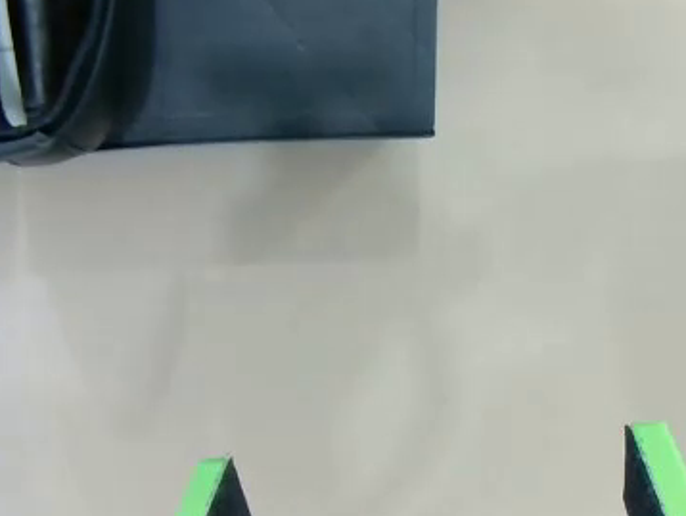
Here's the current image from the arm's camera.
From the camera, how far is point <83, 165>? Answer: 36.4 centimeters
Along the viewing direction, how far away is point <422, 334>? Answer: 39.0 centimeters
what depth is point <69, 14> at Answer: 24.9 centimeters
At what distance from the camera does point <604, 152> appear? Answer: 38.7 centimeters
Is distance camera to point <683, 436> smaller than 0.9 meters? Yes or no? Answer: yes
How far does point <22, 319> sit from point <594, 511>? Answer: 37.4 centimeters
